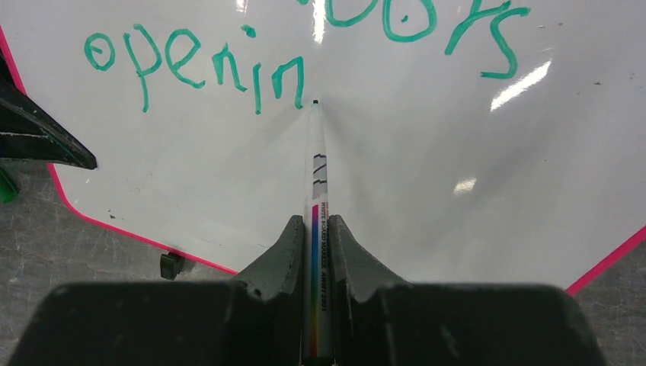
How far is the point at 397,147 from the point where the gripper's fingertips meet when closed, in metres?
0.068

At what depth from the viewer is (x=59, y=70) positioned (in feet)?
0.688

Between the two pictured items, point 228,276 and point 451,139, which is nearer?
point 451,139

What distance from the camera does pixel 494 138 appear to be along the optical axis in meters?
0.169

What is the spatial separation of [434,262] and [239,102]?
17.2 centimetres

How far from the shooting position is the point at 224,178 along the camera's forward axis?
0.235 m

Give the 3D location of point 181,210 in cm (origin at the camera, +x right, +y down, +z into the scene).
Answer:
(-11.5, 2.1, 27.0)

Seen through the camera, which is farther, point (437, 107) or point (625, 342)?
point (625, 342)

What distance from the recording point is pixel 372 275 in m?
0.082

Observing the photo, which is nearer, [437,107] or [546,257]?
[437,107]

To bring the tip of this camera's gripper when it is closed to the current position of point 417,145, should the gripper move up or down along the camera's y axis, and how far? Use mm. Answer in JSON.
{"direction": "up", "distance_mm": 39}

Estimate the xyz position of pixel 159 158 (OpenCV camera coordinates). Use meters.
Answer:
(-0.117, -0.019, 0.238)

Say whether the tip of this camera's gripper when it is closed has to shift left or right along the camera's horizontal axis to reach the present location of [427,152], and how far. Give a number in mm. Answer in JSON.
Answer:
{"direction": "right", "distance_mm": 60}

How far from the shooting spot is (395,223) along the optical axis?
0.727ft

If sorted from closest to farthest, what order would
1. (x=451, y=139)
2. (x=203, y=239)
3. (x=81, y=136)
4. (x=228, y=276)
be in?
(x=451, y=139) → (x=81, y=136) → (x=203, y=239) → (x=228, y=276)

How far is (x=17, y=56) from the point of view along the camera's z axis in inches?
8.30

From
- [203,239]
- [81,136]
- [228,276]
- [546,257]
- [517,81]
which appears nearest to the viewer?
[517,81]

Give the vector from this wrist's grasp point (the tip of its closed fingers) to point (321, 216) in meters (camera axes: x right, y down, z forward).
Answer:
(0.001, -0.005, -0.019)

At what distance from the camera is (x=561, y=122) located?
0.514 feet

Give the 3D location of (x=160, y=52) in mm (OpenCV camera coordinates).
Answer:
(-91, -75, 184)

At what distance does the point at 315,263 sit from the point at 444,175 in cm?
11.1

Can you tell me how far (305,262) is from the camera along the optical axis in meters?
0.114

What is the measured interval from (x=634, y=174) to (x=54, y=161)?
0.383m

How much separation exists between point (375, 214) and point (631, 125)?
0.446 ft

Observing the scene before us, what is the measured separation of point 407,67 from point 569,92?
0.242 feet

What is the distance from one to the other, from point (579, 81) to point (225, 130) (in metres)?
0.186

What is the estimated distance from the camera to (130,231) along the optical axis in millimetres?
308
